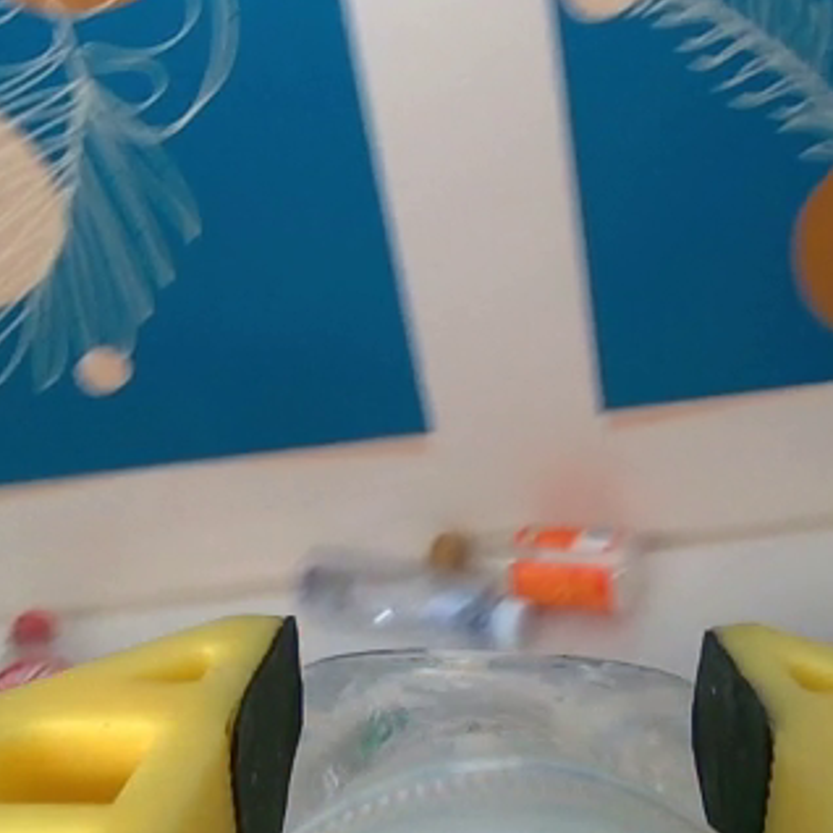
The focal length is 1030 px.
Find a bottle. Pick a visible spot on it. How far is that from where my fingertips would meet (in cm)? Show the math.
Where the fingertips would meet: pixel (501, 669), depth: about 9.4 cm
Bottle: pixel (391, 595), depth: about 74.9 cm
Ahead = object depth - fingertip depth = 74.9 - 9.4 = 65.5 cm
Right of the fingertips: about -7.1 cm
Down from the fingertips: about 18.1 cm
Total distance = sqrt(ahead^2 + right^2 + down^2) = sqrt(65.5^2 + (-7.1)^2 + 18.1^2) = 68.3 cm
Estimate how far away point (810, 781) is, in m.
0.065
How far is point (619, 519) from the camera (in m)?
0.798
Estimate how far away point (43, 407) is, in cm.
75.5
